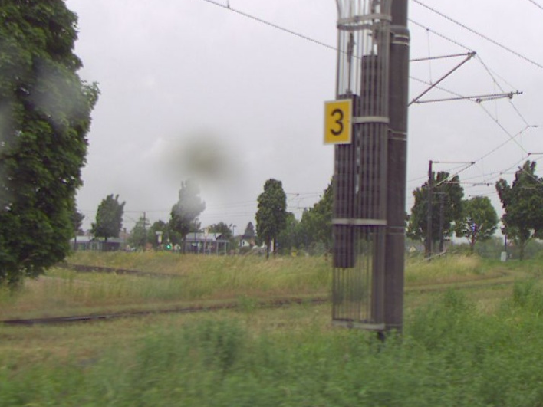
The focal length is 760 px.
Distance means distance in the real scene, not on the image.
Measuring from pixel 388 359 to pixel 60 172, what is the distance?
44.9 feet

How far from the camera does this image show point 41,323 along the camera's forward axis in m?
10.4

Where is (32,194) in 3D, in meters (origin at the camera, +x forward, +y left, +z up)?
(20.13, 6.42, 0.23)

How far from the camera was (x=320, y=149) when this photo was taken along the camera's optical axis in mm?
7283

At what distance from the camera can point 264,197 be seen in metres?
7.22

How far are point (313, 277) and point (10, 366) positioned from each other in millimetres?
14602

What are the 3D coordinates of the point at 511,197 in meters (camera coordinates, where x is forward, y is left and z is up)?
(68.88, -21.12, 0.47)

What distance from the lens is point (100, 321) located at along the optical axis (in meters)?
10.3

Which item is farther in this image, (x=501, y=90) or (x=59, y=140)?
(x=501, y=90)

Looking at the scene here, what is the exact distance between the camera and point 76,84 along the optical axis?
20.9 metres

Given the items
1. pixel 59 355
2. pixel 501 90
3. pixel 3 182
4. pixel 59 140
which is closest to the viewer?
pixel 59 355

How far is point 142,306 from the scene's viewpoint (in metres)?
12.5

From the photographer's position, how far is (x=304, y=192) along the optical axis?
282 inches

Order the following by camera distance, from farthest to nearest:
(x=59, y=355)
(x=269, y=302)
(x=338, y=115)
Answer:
(x=269, y=302)
(x=338, y=115)
(x=59, y=355)

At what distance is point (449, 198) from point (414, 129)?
71.1 metres

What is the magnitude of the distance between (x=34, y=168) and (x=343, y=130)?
12348mm

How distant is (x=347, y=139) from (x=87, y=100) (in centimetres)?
1473

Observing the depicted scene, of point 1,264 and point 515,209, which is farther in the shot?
point 515,209

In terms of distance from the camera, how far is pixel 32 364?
6.42 m

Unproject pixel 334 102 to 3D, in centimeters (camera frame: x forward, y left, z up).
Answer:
(723, -58, 90)

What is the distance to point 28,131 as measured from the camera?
17.9 metres

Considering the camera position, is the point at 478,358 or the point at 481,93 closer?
the point at 478,358

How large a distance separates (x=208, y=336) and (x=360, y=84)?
339cm
